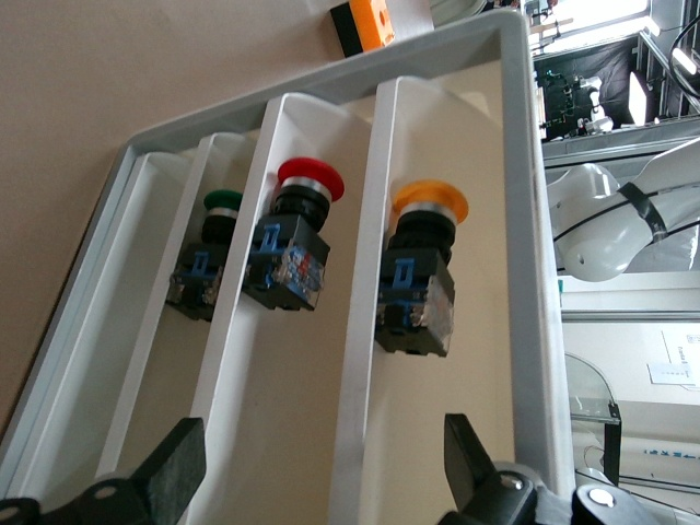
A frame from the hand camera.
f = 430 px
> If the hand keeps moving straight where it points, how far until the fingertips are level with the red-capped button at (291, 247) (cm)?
Roughly 4.3 cm ahead of the tips.
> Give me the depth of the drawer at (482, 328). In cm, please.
About 19.4 cm from the camera.
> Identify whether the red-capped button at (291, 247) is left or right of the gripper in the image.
From what I can see, left.
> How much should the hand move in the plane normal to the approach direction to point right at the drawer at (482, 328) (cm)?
Shift 7.0 cm to the right and 3.1 cm up.
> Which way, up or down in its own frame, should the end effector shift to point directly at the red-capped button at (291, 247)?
Move the gripper up.
